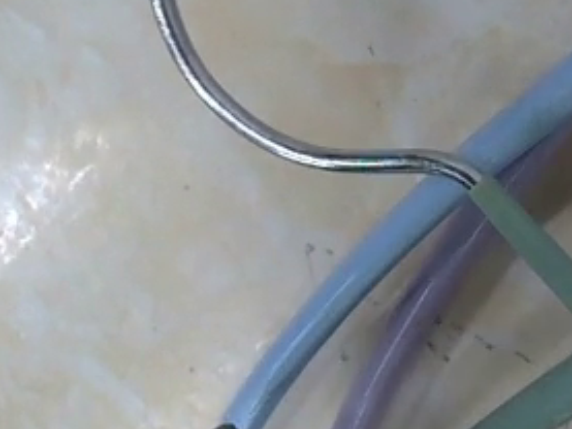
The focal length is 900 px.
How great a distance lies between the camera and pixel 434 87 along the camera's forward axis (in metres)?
0.145

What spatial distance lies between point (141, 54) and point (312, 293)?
54mm

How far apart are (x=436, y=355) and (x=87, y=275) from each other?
8.0cm

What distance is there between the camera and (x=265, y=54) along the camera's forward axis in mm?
161

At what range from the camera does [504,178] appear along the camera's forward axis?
0.445 ft

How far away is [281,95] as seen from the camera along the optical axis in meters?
0.161

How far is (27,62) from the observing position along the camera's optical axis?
0.628 ft

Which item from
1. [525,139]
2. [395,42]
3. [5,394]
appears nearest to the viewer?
[525,139]

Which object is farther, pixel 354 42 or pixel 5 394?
pixel 5 394

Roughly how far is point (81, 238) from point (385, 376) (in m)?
0.072

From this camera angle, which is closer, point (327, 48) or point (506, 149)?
point (506, 149)

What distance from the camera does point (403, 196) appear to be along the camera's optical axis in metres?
0.153

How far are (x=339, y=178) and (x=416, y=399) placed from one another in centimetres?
4.3

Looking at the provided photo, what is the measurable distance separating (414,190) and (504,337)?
0.105 feet

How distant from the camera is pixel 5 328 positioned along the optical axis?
21.9 centimetres

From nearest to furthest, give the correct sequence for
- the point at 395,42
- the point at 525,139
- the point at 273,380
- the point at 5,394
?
the point at 525,139, the point at 395,42, the point at 273,380, the point at 5,394

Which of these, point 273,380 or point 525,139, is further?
point 273,380

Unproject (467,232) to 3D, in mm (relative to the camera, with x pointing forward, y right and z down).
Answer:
(147, 30, 3)

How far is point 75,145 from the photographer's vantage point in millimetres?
190

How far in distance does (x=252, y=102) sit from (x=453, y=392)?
0.206 ft

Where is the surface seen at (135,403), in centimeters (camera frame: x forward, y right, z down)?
(20.3, -3.2, 4.2)

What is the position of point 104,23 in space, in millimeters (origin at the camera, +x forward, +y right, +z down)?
(178, -32, -34)

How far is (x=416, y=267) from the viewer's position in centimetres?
15.5
